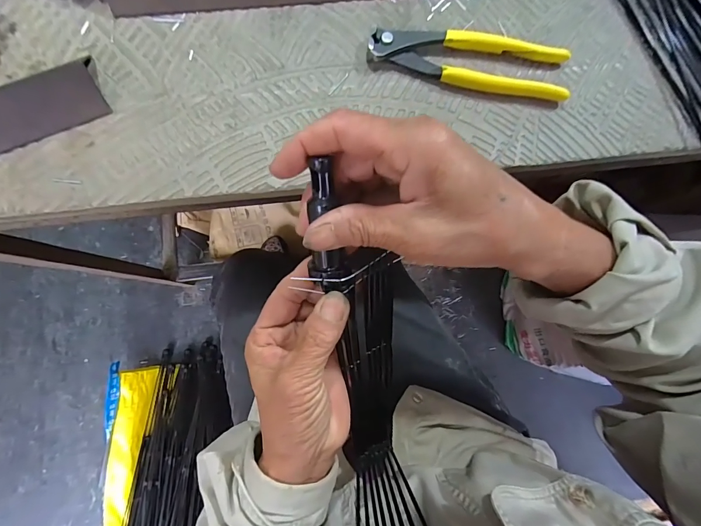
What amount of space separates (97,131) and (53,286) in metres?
1.029

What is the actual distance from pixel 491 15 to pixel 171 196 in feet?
1.006

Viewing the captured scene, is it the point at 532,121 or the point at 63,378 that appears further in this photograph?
the point at 63,378

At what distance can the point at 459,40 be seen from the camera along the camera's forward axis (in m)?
0.294

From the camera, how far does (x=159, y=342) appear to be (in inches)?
40.80

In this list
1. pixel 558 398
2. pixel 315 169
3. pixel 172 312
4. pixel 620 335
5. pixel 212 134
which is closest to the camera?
pixel 315 169

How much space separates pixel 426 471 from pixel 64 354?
1.111 m

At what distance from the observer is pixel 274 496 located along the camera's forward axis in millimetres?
210

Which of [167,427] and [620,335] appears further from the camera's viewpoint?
[167,427]

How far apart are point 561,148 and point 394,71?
0.496 ft

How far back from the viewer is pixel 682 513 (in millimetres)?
209

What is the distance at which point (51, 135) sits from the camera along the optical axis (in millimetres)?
270

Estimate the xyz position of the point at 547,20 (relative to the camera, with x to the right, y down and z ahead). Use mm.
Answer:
(172, -211, 316)

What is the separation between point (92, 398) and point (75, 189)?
39.10 inches

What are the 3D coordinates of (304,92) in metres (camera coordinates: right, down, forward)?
(-0.036, -0.136, 0.288)

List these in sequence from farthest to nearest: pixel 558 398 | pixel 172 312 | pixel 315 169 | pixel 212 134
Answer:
1. pixel 172 312
2. pixel 558 398
3. pixel 212 134
4. pixel 315 169

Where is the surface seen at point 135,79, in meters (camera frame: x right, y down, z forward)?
(-0.166, -0.142, 0.280)

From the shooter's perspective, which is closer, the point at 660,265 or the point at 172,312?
the point at 660,265

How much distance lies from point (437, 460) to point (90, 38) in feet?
1.553

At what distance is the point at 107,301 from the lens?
3.421 ft

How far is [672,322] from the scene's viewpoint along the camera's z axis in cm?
19.1

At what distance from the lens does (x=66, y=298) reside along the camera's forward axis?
3.408 ft

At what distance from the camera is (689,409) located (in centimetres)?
21.4
